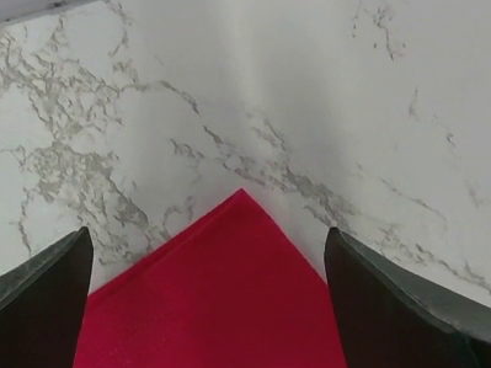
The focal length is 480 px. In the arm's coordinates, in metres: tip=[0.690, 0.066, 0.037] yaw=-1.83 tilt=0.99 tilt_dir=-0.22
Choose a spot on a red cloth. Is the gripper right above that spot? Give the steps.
Red cloth: pixel (208, 367)
Spot straight below the gripper: (209, 243)
Offset right in the picture ≈ -0.001 m
Offset up in the picture ≈ -0.041 m
Picture right, in the arm's axes = (cos(yaw), sin(yaw)) = (cos(-1.83), sin(-1.83)) = (-0.256, -0.967)
Picture up, in the arm's axes = (-sin(yaw), cos(yaw)) = (0.967, -0.256)
Move = offset right × picture right + offset up × picture up = -0.001 × (-0.256, -0.967) + (-0.041) × (0.967, -0.256) = (-0.039, 0.011) m
New position = tip + move = (0.690, 0.066) + (-0.039, 0.011) = (0.651, 0.077) m
Distance to move = √((-0.039)² + 0.011²) = 0.041 m
Lined up (within 0.02 m)? 0.041 ≥ 0.02, so no
